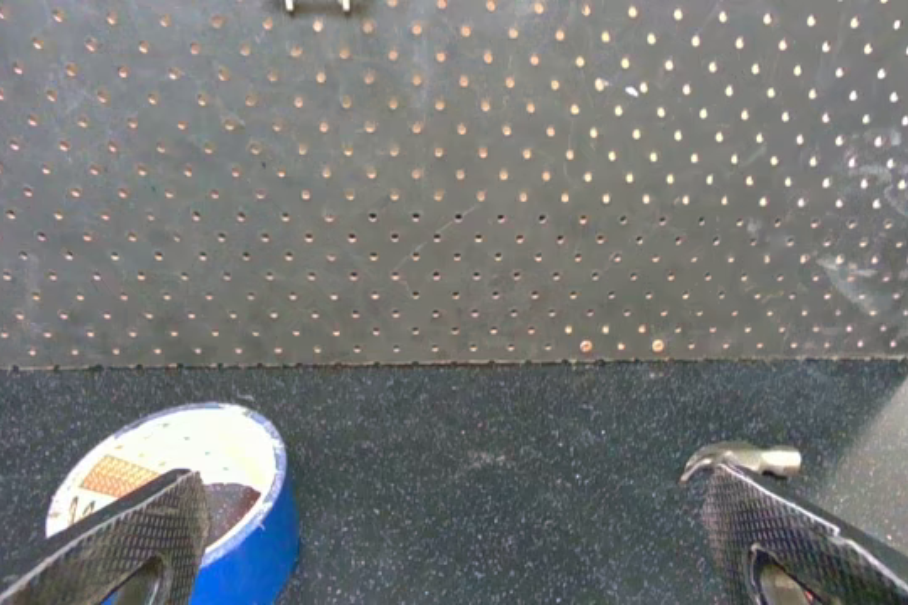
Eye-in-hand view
Question: Judged from the camera's view, is the sentence 'the tape near (216, 439) is not on the gripper's right' false or true?
Answer: true

Question: In the camera view, is neither 'the gripper is right of the tape near (216, 439)' nor 'the tape near (216, 439) is left of the gripper' false?
Answer: yes

